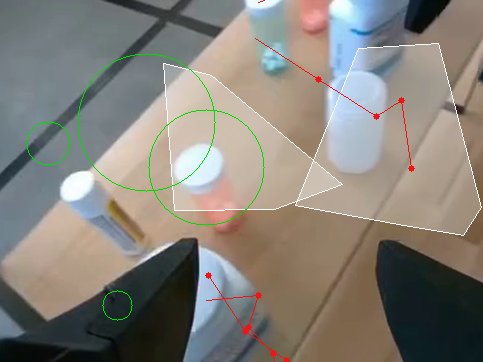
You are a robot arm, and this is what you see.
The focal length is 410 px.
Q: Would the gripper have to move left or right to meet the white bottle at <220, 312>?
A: left
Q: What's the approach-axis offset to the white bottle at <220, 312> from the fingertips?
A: approx. 3.4 cm
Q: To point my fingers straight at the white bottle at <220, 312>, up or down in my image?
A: down
